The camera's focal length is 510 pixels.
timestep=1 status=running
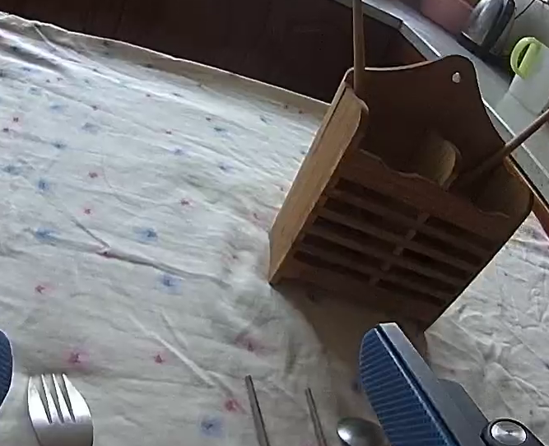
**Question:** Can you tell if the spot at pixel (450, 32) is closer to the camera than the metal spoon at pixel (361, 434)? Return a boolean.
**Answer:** False

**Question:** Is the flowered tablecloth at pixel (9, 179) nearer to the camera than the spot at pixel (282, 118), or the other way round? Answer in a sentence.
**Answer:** Of the spot at pixel (282, 118) and the flowered tablecloth at pixel (9, 179), nearest the camera position is the flowered tablecloth at pixel (9, 179).

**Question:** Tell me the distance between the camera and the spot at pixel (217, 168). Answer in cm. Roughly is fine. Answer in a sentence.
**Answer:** In camera coordinates, the spot at pixel (217, 168) has a depth of 43 centimetres.

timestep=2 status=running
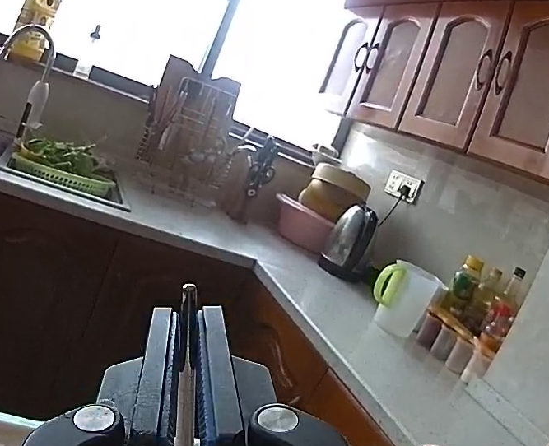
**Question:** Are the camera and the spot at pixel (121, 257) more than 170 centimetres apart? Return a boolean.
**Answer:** False

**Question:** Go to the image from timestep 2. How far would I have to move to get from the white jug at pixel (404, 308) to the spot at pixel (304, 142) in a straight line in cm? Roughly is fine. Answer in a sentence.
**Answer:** Measured in 3D, the distance from the white jug at pixel (404, 308) to the spot at pixel (304, 142) is 108 centimetres.

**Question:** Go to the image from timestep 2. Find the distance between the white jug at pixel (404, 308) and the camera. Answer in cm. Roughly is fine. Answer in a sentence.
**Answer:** The distance from the camera to the white jug at pixel (404, 308) is 120 centimetres.

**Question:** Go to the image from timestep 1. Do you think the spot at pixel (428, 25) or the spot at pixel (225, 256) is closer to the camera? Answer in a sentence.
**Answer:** Of the two, the spot at pixel (428, 25) and the spot at pixel (225, 256), the one nearest the camera is the spot at pixel (225, 256).

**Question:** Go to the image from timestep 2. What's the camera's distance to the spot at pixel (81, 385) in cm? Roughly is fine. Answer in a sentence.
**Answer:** The distance between the lens and the spot at pixel (81, 385) is 129 centimetres.

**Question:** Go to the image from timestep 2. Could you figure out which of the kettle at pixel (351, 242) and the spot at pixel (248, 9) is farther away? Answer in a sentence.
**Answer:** Given the kettle at pixel (351, 242) and the spot at pixel (248, 9), the farther one from the lens is the spot at pixel (248, 9).

